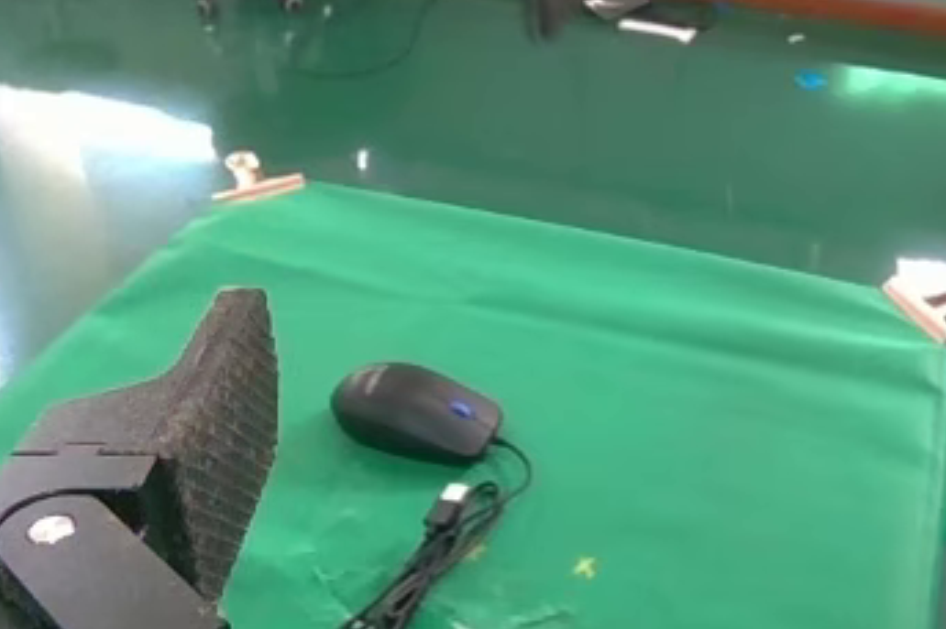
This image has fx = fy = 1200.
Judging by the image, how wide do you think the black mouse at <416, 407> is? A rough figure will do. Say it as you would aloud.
six centimetres
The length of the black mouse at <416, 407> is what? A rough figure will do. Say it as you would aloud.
eleven centimetres
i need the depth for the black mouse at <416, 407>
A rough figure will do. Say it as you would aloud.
seventy-five centimetres
